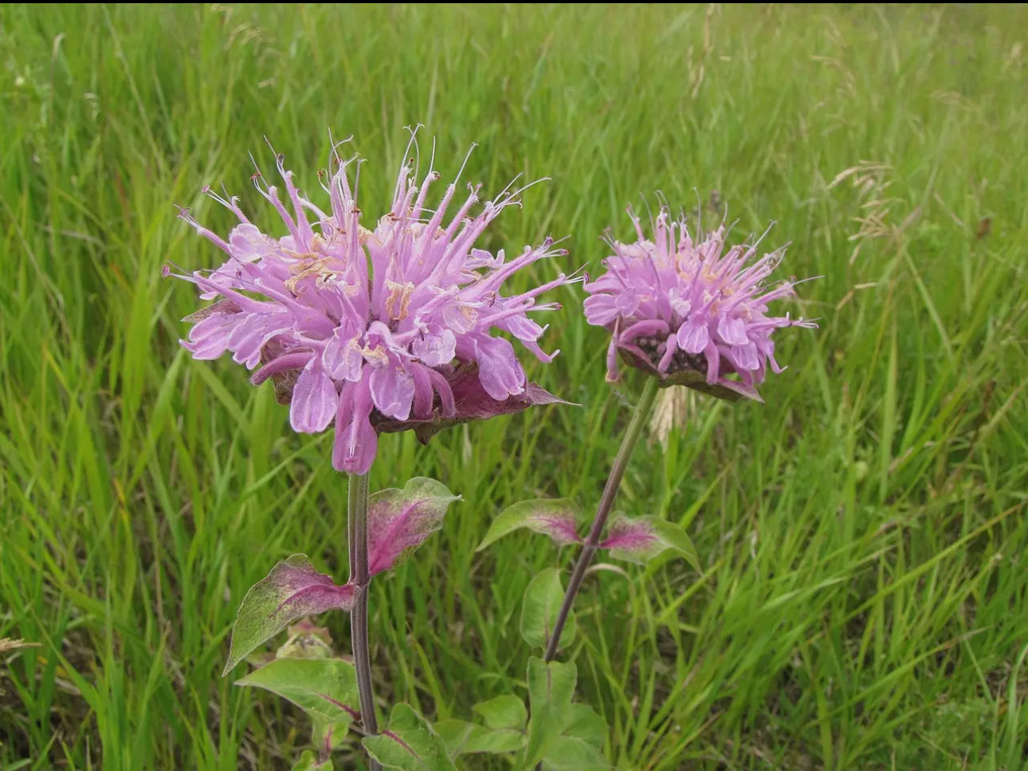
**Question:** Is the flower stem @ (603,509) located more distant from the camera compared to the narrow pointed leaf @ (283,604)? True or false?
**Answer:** true

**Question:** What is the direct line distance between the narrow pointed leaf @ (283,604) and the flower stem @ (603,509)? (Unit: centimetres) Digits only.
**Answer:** 7.4

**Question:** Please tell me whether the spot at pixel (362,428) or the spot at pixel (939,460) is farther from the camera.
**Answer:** spot at pixel (939,460)

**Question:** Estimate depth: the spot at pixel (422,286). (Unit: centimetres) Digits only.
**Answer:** 19.0

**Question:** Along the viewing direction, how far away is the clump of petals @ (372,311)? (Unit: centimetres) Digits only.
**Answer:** 19.1

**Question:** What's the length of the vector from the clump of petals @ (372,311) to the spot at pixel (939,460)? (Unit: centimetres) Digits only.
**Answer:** 17.0

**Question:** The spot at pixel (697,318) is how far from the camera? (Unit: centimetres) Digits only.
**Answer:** 23.5

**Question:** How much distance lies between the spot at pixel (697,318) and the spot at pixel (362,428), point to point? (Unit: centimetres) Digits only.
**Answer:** 8.4

